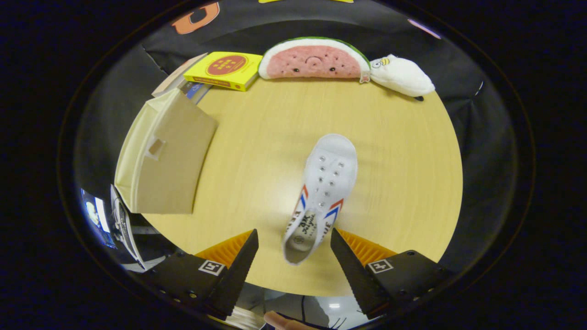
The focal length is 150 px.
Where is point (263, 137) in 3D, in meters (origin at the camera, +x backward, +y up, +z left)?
(-0.306, 0.078, 0.074)

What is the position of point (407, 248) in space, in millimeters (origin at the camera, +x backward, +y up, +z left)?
(-195, -190, -227)

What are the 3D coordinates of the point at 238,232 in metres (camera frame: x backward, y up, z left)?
(-0.250, -0.145, 0.117)

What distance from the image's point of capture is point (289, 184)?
26.8 centimetres

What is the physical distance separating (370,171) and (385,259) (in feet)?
0.698

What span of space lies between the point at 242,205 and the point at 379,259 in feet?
0.834

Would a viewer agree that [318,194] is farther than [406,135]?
No

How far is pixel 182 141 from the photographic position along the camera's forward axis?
0.732 ft

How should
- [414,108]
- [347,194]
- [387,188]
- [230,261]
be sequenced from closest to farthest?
[230,261], [347,194], [387,188], [414,108]

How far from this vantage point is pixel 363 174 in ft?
0.837

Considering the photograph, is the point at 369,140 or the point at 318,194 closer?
the point at 318,194

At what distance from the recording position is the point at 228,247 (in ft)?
0.318

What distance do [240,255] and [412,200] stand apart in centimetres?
30.8

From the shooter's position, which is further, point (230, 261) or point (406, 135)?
point (406, 135)

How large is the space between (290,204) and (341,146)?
14.3cm

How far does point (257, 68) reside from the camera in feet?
1.065

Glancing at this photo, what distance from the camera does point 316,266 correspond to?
0.703ft

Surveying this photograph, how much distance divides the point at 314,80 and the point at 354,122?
0.190 m

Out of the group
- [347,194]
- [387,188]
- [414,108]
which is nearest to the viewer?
[347,194]

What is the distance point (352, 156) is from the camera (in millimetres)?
218

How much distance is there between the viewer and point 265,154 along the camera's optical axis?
0.293m

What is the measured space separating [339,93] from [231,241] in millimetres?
401

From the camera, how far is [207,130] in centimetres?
29.5
